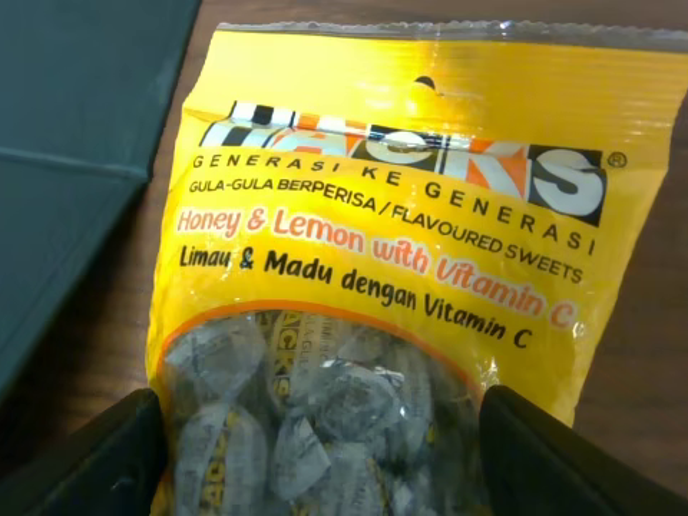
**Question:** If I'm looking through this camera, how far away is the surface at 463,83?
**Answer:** about 10.9cm

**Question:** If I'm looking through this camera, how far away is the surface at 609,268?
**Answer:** about 9.5cm

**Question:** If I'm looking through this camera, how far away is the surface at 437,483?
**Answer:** about 8.7cm

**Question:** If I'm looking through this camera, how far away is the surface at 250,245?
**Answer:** about 9.5cm

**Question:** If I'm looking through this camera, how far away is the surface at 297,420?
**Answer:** about 8.7cm

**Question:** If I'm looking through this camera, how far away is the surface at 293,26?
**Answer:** about 13.1cm

